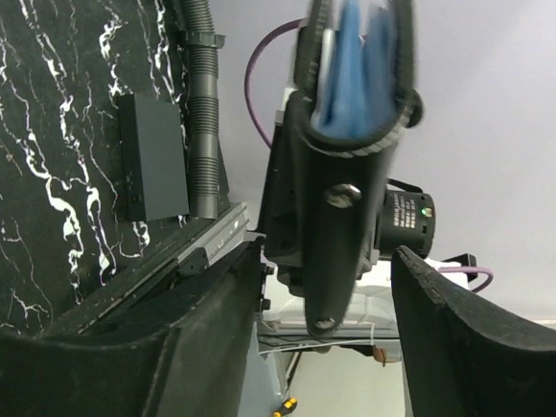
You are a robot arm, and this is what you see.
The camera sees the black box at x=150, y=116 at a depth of 53 centimeters.
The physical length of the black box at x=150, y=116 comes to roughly 16 centimeters.
